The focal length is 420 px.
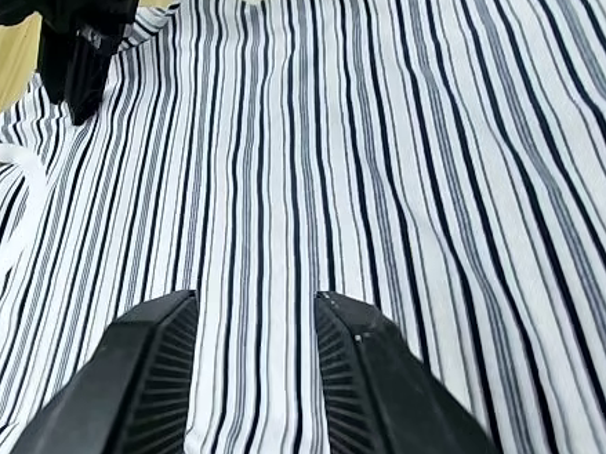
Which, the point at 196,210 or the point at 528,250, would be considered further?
the point at 196,210

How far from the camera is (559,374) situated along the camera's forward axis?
0.506 feet

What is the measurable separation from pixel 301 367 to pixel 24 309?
17.9cm

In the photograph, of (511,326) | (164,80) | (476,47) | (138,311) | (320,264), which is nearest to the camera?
(138,311)

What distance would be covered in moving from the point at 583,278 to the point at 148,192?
22.9 centimetres

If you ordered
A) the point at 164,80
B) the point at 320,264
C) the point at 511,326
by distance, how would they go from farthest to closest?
the point at 164,80
the point at 320,264
the point at 511,326

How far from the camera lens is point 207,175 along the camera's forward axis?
0.256 metres

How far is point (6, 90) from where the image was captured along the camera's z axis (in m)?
0.396

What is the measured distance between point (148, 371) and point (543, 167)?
0.654 feet

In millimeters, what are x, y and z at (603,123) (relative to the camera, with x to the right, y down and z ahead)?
(135, -45, 209)

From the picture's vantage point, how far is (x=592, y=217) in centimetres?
18.5

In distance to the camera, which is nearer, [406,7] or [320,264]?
[320,264]

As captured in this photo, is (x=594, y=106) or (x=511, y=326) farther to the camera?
(x=594, y=106)

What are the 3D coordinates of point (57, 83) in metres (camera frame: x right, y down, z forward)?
(-0.181, -0.105, 0.311)

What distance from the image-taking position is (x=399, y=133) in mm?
237

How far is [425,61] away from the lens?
0.861 ft

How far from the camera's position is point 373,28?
0.953 ft

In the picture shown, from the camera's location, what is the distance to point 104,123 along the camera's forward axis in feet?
1.025

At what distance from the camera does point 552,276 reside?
0.574 ft

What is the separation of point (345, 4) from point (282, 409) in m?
0.269

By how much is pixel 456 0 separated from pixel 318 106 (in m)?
0.108

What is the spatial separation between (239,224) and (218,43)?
16.0 cm

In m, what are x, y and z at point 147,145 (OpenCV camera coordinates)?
(-0.106, -0.055, 0.284)
